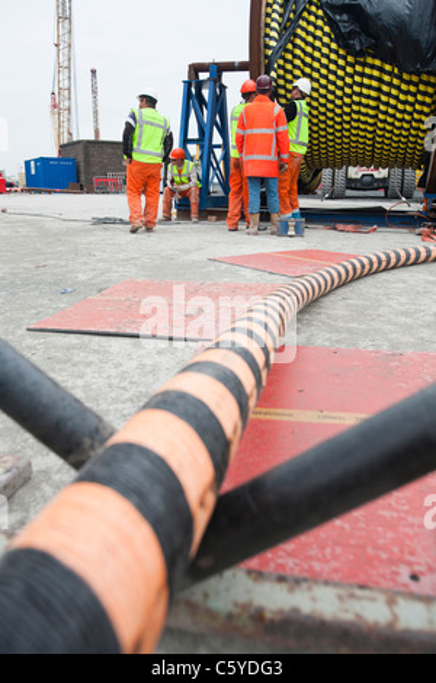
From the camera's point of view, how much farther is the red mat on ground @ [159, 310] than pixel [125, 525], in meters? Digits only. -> 1.82
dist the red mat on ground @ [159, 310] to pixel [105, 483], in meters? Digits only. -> 1.94
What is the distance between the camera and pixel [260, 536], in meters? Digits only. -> 2.84
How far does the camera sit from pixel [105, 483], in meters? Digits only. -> 2.74
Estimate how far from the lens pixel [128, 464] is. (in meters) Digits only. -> 2.76
